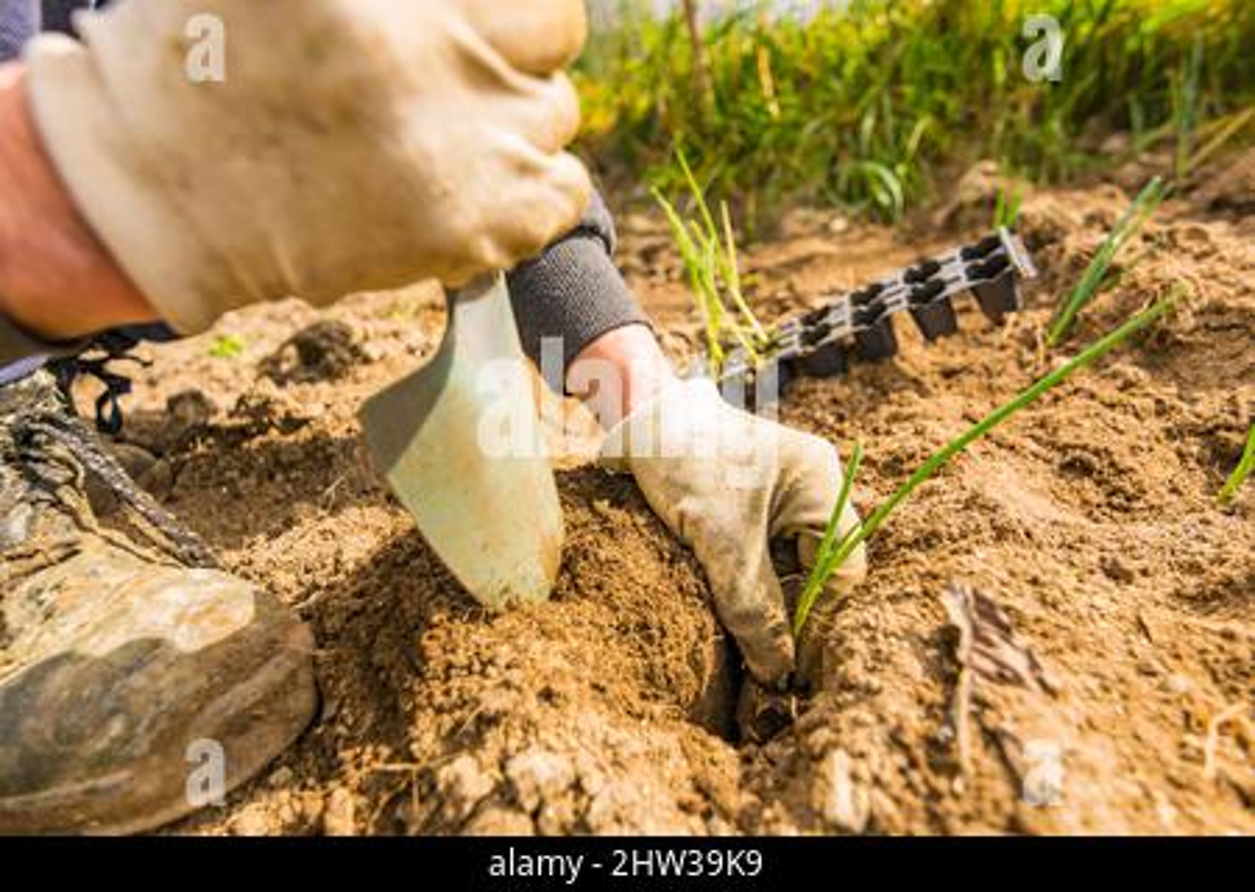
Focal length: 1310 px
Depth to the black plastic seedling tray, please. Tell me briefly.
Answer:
Its depth is about 0.895 m.
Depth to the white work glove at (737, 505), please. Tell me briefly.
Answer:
Its depth is about 0.680 m.
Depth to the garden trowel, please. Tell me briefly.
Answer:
Its depth is about 0.609 m.
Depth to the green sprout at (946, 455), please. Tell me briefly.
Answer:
Its depth is about 0.622 m.
